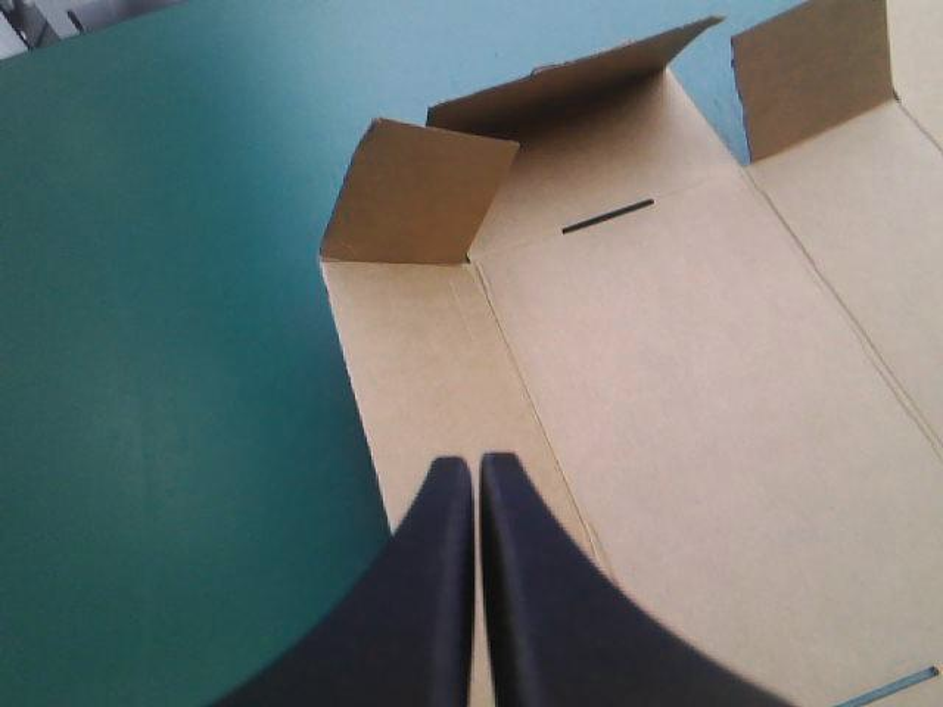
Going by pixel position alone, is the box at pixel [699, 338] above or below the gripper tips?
above

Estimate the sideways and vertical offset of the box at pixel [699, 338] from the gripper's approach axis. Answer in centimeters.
12.8 centimeters right / 8.0 centimeters down

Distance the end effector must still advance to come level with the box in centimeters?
~26.7 centimeters

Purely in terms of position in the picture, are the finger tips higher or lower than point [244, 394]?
lower

